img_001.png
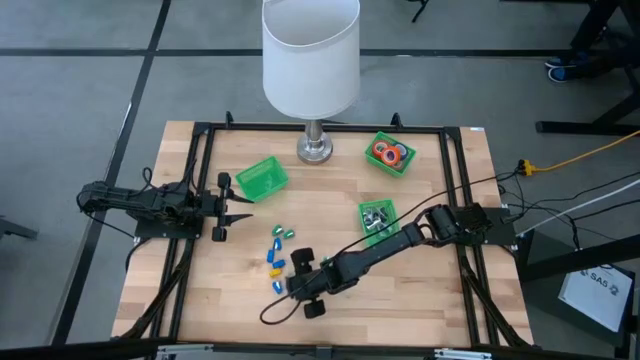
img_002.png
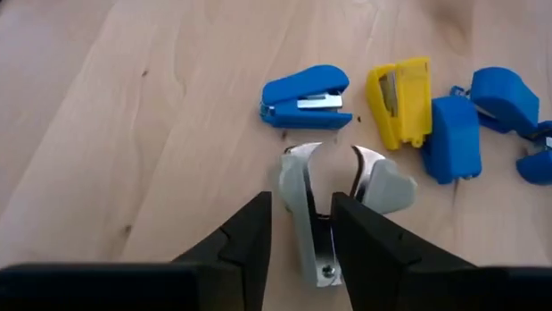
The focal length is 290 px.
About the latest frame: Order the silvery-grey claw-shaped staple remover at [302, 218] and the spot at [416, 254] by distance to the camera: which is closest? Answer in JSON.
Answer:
{"estimate": "spot at [416, 254]"}
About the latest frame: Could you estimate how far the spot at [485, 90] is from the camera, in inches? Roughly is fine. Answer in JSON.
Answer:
{"estimate_in": 5}
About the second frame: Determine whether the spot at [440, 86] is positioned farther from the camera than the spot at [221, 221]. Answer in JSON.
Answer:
{"estimate": true}
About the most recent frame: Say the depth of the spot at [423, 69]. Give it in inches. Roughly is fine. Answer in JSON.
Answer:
{"estimate_in": 5}
